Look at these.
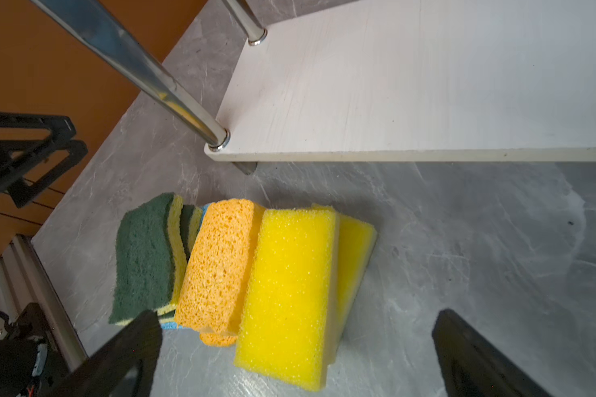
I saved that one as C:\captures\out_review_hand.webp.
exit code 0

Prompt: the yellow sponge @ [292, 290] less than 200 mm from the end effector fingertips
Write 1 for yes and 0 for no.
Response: 1

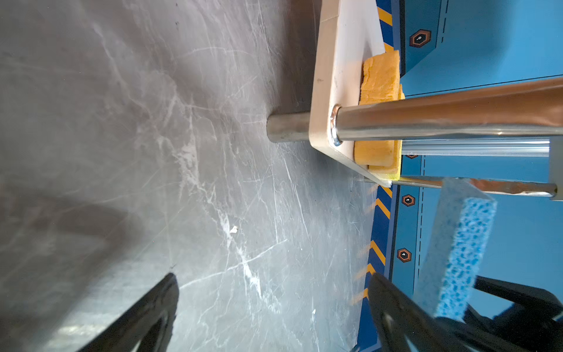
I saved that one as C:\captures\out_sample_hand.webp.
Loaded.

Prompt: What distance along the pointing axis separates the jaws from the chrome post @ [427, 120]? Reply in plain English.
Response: About 58 mm.

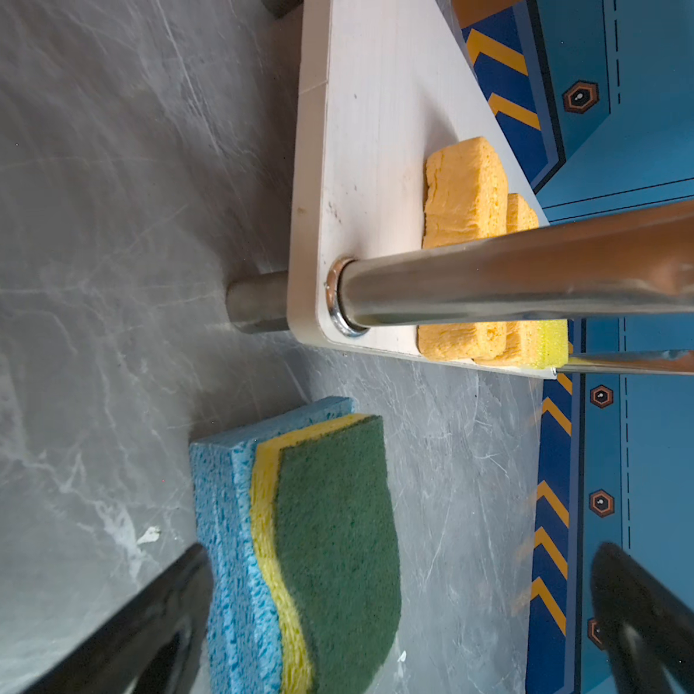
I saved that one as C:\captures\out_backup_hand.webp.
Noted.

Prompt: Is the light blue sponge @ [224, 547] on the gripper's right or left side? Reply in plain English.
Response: That's left.

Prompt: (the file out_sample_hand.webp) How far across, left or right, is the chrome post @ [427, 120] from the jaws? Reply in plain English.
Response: Just about 95 mm to the right.

